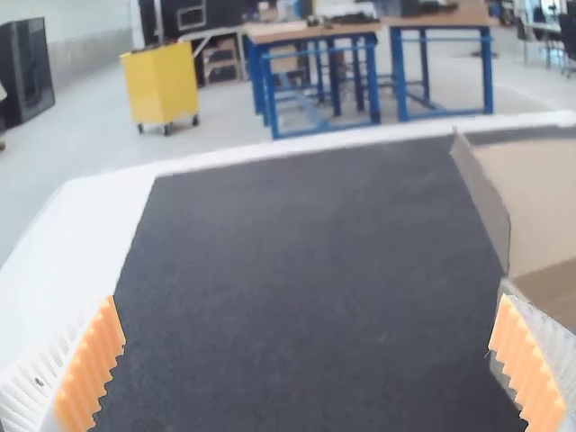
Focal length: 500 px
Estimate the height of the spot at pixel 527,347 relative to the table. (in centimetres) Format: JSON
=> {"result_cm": 21.8}
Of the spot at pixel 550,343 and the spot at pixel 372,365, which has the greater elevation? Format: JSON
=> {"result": "spot at pixel 550,343"}
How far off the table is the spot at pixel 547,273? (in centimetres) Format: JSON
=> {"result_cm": 8.5}
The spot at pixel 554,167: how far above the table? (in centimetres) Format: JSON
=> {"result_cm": 14.1}
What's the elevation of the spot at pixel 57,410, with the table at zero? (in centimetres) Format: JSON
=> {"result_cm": 22.8}
